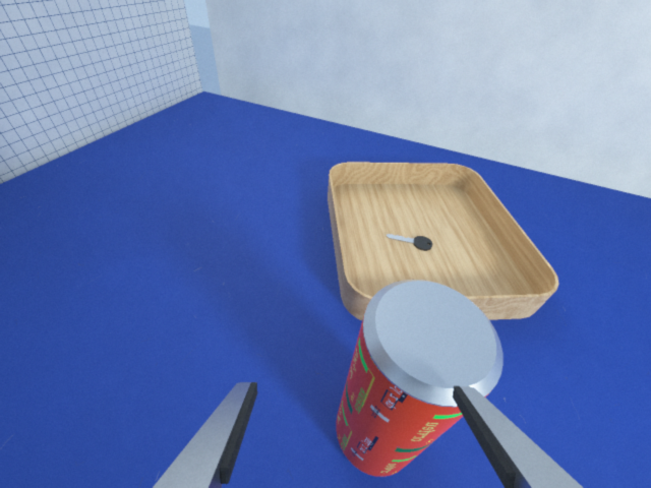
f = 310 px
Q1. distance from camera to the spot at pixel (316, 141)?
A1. roughly 504 mm

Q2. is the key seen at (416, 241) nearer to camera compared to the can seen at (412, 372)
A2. no

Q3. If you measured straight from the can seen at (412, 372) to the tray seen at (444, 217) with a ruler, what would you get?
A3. roughly 306 mm

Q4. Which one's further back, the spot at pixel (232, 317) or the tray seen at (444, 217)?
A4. the tray seen at (444, 217)

